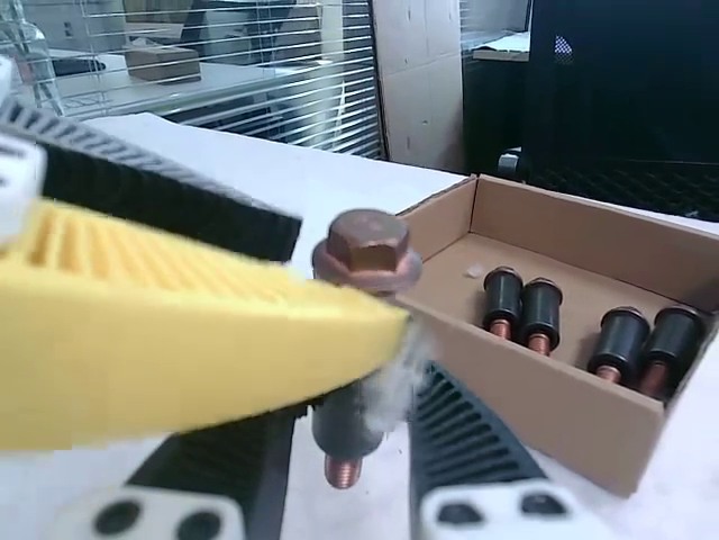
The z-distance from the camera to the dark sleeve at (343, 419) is 5 in.
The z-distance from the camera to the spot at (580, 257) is 13 in.
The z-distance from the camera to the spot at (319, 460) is 8 in.
